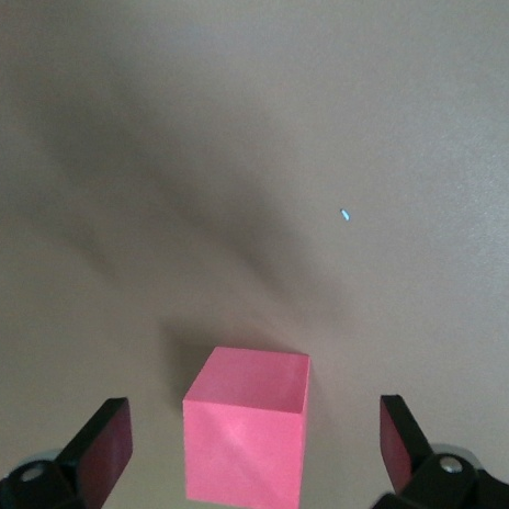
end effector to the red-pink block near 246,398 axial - 3.7 centimeters.
